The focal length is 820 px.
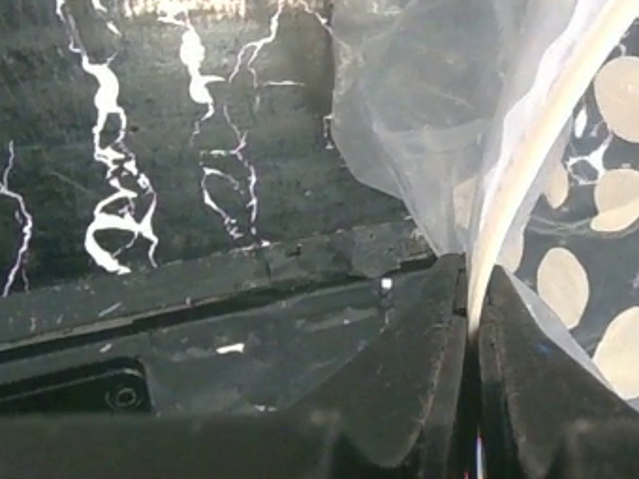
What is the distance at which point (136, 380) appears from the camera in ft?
1.260

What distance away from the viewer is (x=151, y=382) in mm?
387

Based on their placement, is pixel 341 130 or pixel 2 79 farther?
pixel 341 130

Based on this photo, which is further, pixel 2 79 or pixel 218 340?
pixel 218 340

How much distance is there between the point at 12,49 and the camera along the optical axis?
30.3 centimetres

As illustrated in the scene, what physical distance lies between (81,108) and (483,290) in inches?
9.07

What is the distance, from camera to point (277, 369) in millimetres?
402

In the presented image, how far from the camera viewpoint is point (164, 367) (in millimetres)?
385

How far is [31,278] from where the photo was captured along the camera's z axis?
34.8 cm

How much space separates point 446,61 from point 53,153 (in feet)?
0.510

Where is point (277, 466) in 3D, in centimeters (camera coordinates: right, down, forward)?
(-0.2, 0.9, 3.5)

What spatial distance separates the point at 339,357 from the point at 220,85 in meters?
0.151

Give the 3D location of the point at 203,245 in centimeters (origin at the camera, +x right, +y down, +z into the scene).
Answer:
(-4.6, 0.2, 35.9)

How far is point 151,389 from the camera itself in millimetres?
389

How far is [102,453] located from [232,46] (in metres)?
0.297

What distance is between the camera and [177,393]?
394 mm

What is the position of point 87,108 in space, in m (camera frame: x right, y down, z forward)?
(-0.083, -0.049, 0.319)

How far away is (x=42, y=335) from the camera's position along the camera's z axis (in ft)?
1.185

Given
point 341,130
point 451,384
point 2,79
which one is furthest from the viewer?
point 341,130

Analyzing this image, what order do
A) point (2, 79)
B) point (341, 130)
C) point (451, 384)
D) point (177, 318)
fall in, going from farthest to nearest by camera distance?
point (177, 318) > point (341, 130) > point (2, 79) > point (451, 384)

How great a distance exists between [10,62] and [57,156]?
1.51 inches

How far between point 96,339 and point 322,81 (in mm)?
144

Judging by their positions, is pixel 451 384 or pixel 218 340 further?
pixel 218 340
